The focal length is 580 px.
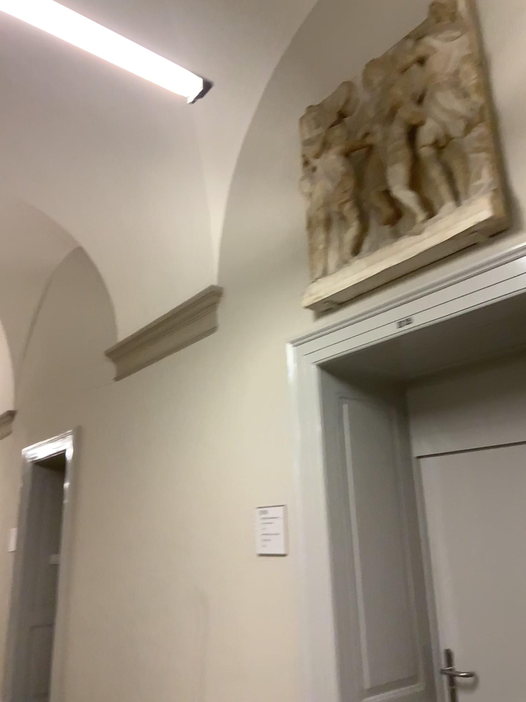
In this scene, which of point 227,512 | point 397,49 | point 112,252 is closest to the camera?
point 397,49

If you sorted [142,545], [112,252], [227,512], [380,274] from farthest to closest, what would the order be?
[112,252]
[142,545]
[227,512]
[380,274]

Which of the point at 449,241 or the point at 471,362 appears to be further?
the point at 471,362

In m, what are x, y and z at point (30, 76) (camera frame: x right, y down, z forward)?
(-1.57, -1.80, 3.95)

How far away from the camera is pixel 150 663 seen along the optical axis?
3455mm

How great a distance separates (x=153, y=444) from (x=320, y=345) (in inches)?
67.1

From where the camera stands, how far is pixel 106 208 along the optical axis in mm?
4375

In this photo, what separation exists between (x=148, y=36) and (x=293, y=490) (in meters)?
2.42

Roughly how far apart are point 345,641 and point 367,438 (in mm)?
869

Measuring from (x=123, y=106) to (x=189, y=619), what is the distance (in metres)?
3.11

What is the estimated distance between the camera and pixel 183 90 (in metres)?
1.87

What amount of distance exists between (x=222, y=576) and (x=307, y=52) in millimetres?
2818

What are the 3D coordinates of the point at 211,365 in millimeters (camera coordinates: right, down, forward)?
(-299, 124, 3430)

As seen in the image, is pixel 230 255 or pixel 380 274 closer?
pixel 380 274

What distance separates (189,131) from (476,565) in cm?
287

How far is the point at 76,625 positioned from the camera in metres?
4.17

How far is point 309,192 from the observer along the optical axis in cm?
271

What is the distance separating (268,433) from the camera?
2.89 m

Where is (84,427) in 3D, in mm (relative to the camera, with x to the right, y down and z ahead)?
(-1369, 651, 4523)

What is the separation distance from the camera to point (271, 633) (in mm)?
2650

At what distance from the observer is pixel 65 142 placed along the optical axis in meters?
4.23

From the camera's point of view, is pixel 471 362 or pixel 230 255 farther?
pixel 230 255

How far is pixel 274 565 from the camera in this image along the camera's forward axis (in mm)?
2660
